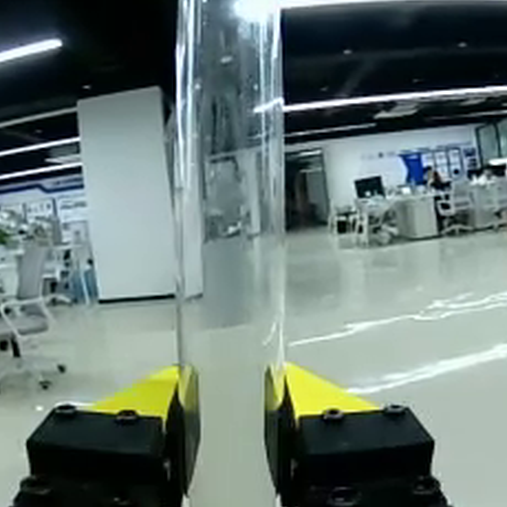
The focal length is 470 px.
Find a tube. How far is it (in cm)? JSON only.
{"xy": [225, 45], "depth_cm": 9.3}
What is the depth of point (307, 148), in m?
5.78
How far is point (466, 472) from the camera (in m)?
1.34
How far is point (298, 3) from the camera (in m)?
3.53
